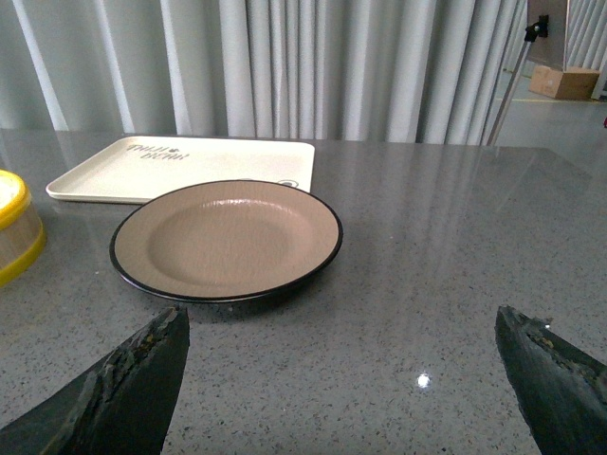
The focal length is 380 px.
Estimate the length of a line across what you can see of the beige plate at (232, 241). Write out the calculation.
True span: about 21.2 cm
Edges: (110, 257), (340, 224)
Span in pixels = sqrt((340 - 110)^2 + (257 - 224)^2) = 232 px
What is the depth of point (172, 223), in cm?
40.5
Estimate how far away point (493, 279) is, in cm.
38.7
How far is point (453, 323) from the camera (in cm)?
32.9
